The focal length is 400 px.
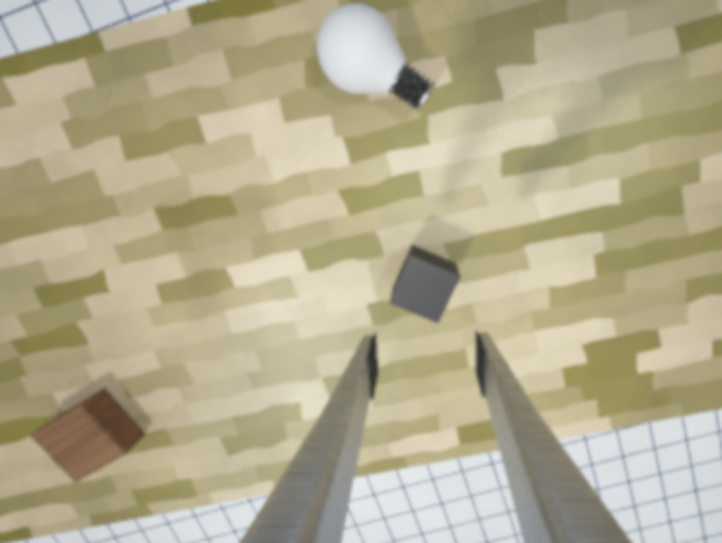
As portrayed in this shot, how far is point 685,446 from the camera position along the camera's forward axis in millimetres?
238

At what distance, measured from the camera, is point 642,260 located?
210 millimetres

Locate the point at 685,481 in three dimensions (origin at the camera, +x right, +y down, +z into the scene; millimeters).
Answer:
(220, 141, 245)

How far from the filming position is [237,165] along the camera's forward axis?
0.23 metres

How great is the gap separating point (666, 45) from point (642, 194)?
0.246 feet

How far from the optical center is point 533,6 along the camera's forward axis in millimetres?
185

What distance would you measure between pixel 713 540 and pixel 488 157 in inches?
12.25

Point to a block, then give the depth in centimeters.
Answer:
[424, 284], 20.4 centimeters

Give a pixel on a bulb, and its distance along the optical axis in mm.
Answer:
(367, 57), 172 mm

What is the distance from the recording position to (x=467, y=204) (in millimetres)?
217

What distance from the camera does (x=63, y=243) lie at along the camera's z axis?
0.848ft

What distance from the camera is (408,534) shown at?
286 millimetres

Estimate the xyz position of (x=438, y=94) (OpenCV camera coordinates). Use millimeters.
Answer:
(42, -94, 204)

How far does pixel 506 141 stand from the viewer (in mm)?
204
